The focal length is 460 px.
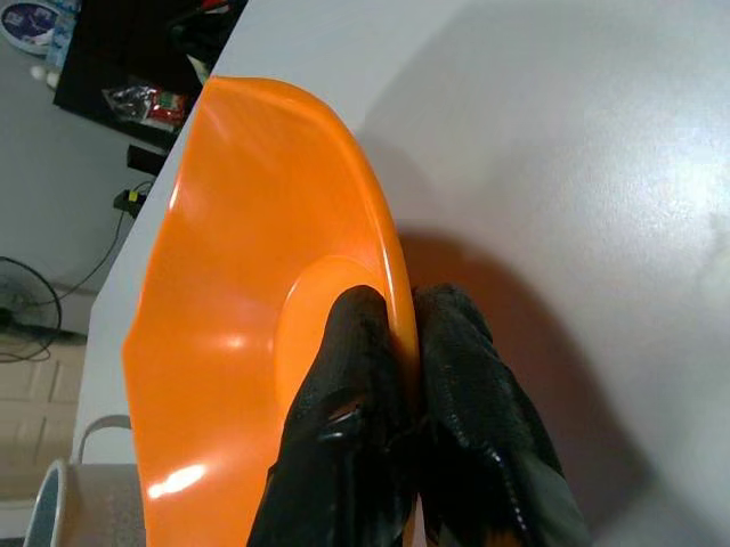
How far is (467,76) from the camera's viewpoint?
0.158 m

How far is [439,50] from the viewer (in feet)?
0.563

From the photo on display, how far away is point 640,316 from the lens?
0.332 feet

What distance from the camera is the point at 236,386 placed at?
0.683 ft

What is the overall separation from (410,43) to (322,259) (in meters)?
0.094

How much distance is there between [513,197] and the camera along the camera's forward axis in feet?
0.436

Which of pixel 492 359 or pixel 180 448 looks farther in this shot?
pixel 180 448

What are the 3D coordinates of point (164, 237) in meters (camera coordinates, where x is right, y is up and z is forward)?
(-0.083, 0.015, 0.197)

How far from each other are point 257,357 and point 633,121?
167 millimetres

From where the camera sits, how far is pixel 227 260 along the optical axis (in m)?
0.201

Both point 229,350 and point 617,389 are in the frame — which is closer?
point 617,389

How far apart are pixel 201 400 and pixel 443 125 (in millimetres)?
153

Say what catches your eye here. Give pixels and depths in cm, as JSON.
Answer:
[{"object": "orange bowl", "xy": [251, 295], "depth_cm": 20.8}]

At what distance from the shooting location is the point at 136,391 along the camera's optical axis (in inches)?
8.24

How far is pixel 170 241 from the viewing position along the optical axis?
199mm

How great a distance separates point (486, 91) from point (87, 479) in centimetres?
28.1

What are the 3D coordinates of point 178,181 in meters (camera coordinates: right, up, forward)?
(-0.073, 0.037, 0.186)

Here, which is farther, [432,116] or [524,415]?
[432,116]
